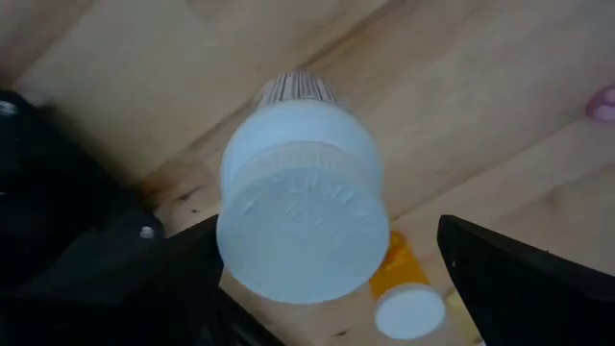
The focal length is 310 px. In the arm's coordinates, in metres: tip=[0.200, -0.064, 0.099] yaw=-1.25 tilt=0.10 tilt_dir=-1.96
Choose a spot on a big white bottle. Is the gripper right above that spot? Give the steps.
Big white bottle: at (303, 215)
Where the gripper would land: (338, 230)
Error right in the image: about -0.014 m
Error up in the image: about 0.018 m
Image right, in the arm's axes = (cos(yaw), sin(yaw)) = (cos(-1.25), sin(-1.25)) = (0.315, -0.949)
Image up, in the arm's axes = (-sin(yaw), cos(yaw)) = (0.949, 0.315)
Move = error right * image right + error up * image up = -0.014 * (0.315, -0.949) + 0.018 * (0.949, 0.315) = (0.013, 0.019) m
New position = tip + move = (0.200, -0.064) + (0.013, 0.019) = (0.213, -0.045) m
Length of the move = sqrt(0.013^2 + 0.019^2) = 0.023 m
Lined up (within 0.02 m)? 0.023 >= 0.02, so no
